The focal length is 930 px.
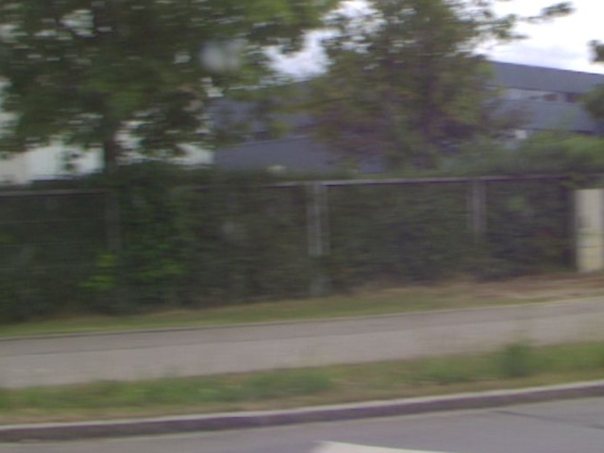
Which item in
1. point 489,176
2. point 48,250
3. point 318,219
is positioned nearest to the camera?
point 48,250

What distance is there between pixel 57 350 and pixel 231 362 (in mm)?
2123

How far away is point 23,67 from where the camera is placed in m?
15.4

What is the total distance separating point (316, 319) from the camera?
11.1 metres

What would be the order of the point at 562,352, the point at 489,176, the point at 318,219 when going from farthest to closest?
the point at 489,176
the point at 318,219
the point at 562,352

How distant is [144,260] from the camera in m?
13.3

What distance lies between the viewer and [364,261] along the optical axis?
1477 centimetres

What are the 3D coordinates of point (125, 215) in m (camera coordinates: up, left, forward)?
(0.13, 2.35, 13.21)

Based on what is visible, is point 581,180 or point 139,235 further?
point 581,180

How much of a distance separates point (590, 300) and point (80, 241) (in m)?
6.93

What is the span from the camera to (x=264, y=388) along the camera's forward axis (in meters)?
7.58

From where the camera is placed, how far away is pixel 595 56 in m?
22.8

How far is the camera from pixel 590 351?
24.9 ft

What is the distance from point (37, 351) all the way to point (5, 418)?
2.84 meters

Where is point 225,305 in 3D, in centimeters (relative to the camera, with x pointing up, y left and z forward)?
(-111, 108, 1377)

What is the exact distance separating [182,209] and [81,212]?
4.33ft

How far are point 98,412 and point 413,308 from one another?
5.47 meters

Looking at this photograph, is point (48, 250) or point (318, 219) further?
point (318, 219)

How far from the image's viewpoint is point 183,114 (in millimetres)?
15702

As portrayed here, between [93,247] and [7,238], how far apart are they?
109cm

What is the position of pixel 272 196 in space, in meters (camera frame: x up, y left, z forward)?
(0.42, 0.41, 14.14)

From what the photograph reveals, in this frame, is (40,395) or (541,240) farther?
(541,240)

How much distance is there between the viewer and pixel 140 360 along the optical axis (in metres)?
9.15
